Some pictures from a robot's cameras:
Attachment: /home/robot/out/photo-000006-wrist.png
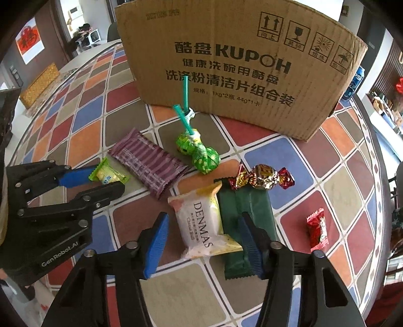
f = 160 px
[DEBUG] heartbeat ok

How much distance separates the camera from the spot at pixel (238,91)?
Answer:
5.3 inches
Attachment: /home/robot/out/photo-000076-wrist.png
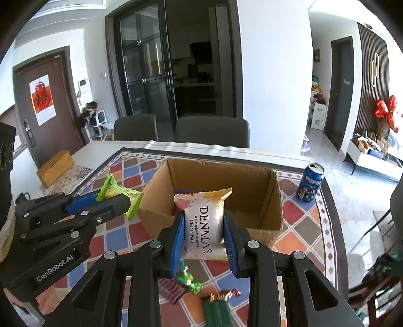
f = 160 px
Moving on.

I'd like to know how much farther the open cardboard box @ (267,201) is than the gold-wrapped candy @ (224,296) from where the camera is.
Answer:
3.7 inches
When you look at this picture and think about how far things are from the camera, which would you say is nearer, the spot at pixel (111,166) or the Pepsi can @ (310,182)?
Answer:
The Pepsi can @ (310,182)
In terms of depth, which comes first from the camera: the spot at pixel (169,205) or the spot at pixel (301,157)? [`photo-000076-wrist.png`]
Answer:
The spot at pixel (169,205)
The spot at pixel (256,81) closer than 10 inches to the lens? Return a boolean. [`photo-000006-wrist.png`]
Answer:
True
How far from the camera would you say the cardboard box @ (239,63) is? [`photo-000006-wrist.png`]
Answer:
4.2 inches
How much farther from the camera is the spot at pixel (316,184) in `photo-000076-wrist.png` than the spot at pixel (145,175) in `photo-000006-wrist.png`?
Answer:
7.3 inches
